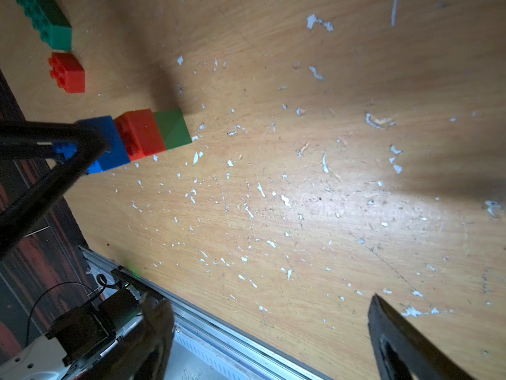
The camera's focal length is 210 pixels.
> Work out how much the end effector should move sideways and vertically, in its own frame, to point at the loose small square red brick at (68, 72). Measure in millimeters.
Left 243mm, then up 91mm.
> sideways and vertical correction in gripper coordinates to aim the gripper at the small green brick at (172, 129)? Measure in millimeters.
Left 87mm, then up 47mm.
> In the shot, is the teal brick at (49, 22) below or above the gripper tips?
Above.
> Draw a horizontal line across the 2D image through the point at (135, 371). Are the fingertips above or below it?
Above.
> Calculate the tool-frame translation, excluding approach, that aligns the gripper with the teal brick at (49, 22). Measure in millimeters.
Left 247mm, then up 137mm.
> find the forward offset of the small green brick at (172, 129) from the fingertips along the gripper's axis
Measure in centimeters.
About 13.3cm.
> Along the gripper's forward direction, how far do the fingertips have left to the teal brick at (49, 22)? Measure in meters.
About 0.227m.
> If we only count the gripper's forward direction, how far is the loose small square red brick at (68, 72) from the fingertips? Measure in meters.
About 0.225m.
